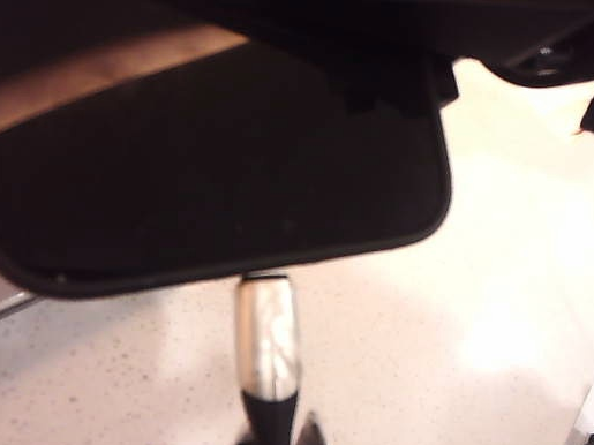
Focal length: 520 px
tool-frame move to the phone at <211, 164> (inches)	0.4 left; 1.9 up; 0.4 forward
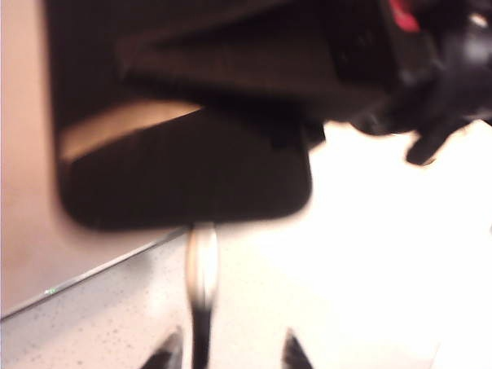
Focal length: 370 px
tool-frame move to the phone at <188, 174> (inches)	0.6 left; 1.3 up; 1.3 forward
